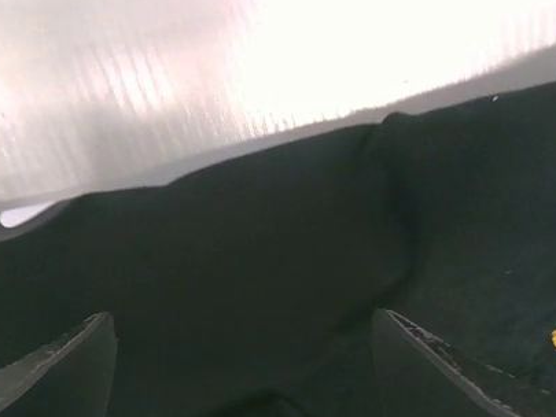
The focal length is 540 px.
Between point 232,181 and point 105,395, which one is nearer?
point 105,395

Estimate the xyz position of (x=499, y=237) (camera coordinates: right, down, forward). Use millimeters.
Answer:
(77, 11, 190)

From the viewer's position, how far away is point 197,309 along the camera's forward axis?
18.8 centimetres

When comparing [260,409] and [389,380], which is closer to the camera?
[389,380]

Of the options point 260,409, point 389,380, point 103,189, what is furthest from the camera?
point 260,409

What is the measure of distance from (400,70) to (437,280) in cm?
7.4

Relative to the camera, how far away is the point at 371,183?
0.188 meters

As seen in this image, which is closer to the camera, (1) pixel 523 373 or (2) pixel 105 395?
(2) pixel 105 395

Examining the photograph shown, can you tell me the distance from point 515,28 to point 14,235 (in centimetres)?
18.0

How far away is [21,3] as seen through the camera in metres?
0.163

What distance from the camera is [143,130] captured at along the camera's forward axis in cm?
17.6

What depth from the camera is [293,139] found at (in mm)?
183

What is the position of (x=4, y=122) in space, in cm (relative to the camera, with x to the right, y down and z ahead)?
(-8.7, -2.7, 16.9)

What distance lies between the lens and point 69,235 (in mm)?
175

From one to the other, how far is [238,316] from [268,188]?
4.7 cm

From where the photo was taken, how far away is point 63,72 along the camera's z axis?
0.555 ft

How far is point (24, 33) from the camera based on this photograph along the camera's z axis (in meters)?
0.165

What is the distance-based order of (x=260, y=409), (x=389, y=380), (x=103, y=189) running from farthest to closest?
(x=260, y=409)
(x=103, y=189)
(x=389, y=380)

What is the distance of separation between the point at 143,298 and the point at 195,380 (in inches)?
1.48

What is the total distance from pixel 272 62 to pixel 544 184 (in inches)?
3.97

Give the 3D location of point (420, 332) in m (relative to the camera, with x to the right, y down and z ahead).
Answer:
(0.033, 0.029, 0.124)

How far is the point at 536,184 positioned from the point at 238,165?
0.101m

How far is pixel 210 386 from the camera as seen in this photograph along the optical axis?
0.639 feet
